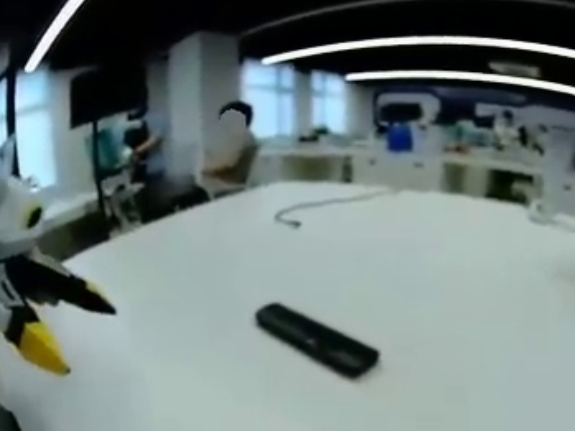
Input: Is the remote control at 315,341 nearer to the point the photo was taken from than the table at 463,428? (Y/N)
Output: N
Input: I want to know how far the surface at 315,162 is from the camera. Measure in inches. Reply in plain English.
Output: About 141.0 inches from the camera.
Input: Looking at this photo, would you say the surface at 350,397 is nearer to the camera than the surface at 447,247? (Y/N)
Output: Y
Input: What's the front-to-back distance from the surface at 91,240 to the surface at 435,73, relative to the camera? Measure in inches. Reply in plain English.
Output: Something like 113.8 inches.
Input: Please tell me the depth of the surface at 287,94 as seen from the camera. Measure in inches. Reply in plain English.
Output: I'd estimate 217.1 inches.
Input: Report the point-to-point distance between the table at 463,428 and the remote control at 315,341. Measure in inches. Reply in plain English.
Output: Best guess: 6.2 inches.
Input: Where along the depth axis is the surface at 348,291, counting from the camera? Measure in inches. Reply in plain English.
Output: 16.8 inches.
